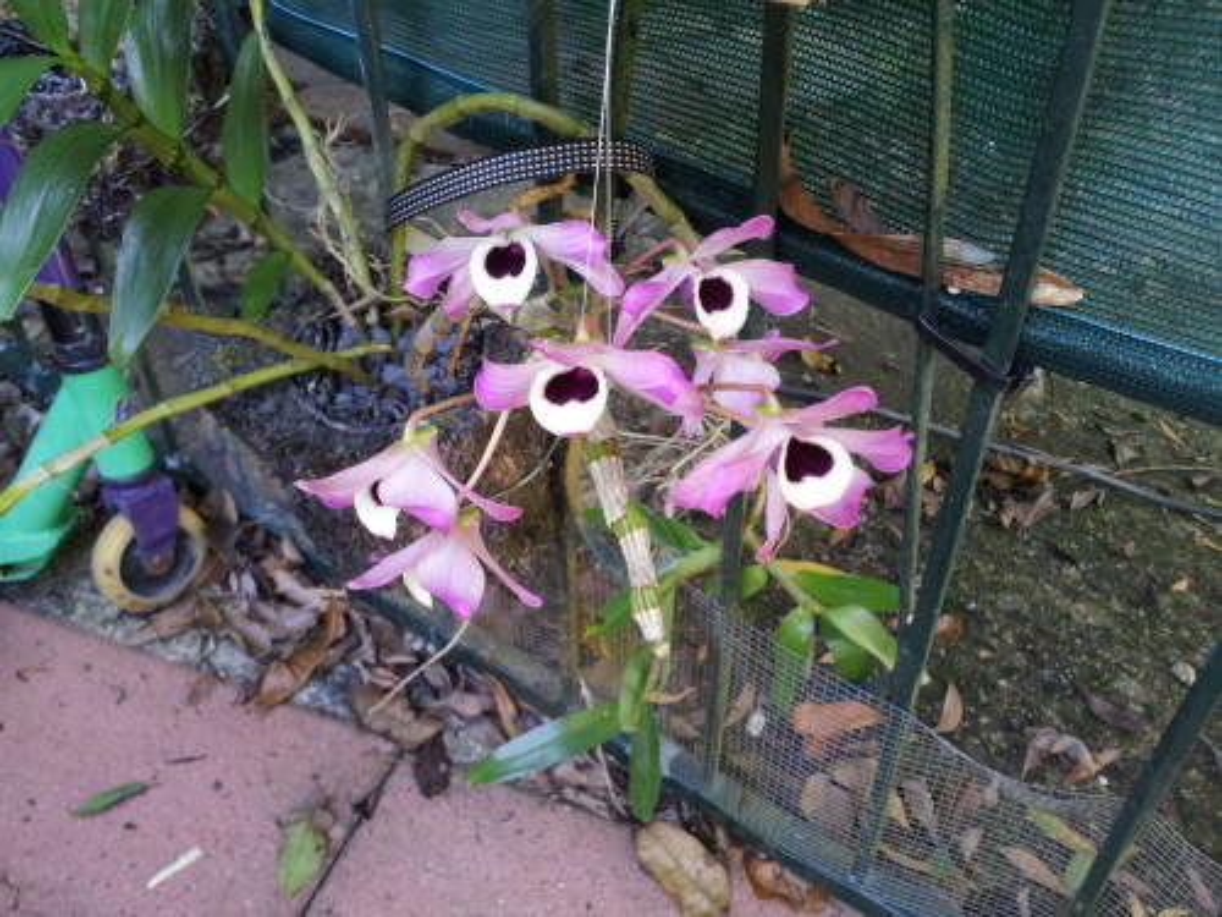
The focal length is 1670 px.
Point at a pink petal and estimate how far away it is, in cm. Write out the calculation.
Position in the image: (355, 478)
Edge pixels: (306, 492), (411, 448)
Size in pixels = √((411 - 306)² + (492 - 448)²) = 114 px
Actual size ≈ 3.6 cm
Depth = focal length × actual size / size in pixels = 1670 × 3.6 / 114 = 52.7 cm
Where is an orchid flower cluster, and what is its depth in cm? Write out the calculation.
Position in the image: (587, 382)
Edge pixels: (299, 485), (871, 392)
Size in pixels = √((871 - 299)² + (485 - 392)²) = 580 px
Actual size ≈ 18.1 cm
Depth = focal length × actual size / size in pixels = 1670 × 18.1 / 580 = 52.1 cm
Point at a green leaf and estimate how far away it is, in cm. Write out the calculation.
Position in the image: (150, 262)
Edge pixels: (113, 360), (179, 189)
Size in pixels = √((179 - 113)² + (360 - 189)²) = 183 px
Actual size ≈ 6.8 cm
Depth = focal length × actual size / size in pixels = 1670 × 6.8 / 183 = 62.1 cm
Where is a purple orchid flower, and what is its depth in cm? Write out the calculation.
Position in the image: (797, 465)
Edge pixels: (670, 500), (910, 434)
Size in pixels = √((910 - 670)² + (500 - 434)²) = 249 px
Actual size ≈ 7.4 cm
Depth = focal length × actual size / size in pixels = 1670 × 7.4 / 249 = 49.6 cm
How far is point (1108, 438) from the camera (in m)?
1.130
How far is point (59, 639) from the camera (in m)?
0.997
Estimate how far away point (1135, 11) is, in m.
0.491
